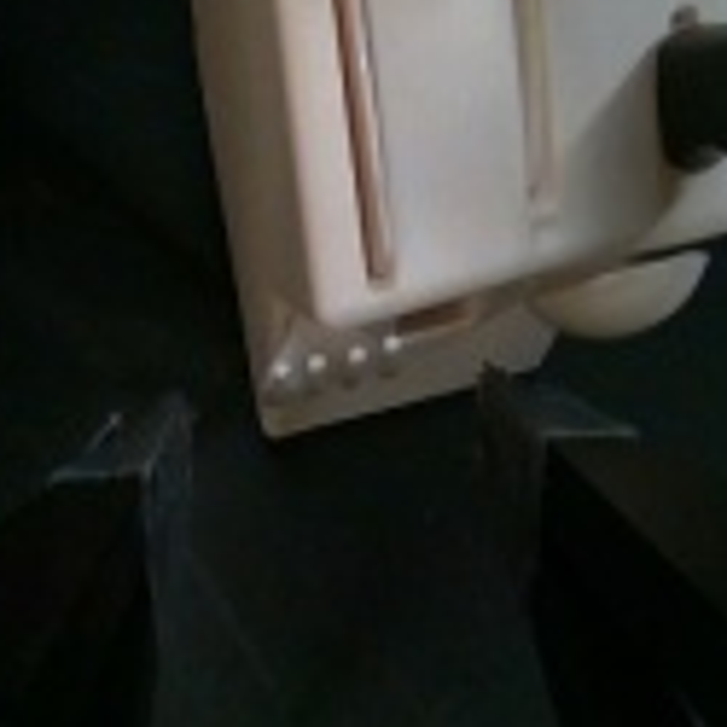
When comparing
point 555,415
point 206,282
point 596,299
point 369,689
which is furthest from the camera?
point 206,282

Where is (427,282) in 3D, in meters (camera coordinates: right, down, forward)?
(0.010, -0.010, 0.145)

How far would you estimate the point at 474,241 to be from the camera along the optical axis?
145 mm

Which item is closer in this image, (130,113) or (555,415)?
(555,415)

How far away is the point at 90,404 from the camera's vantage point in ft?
0.76

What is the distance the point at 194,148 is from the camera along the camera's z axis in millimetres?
255

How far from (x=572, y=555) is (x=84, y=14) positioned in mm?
206

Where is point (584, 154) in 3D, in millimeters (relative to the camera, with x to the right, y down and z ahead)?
(35, -25, 147)

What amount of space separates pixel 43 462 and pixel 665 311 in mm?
149

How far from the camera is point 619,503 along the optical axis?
4.09 inches

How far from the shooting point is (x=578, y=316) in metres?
0.17

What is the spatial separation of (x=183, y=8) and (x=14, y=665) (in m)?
0.22

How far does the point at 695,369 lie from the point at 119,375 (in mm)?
153

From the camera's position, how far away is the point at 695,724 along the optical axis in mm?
114

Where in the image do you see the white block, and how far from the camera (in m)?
(456, 72), 0.142 m

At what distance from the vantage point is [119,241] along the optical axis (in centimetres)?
24.5

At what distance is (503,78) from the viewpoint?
14.3 centimetres

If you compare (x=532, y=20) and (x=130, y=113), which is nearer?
(x=532, y=20)
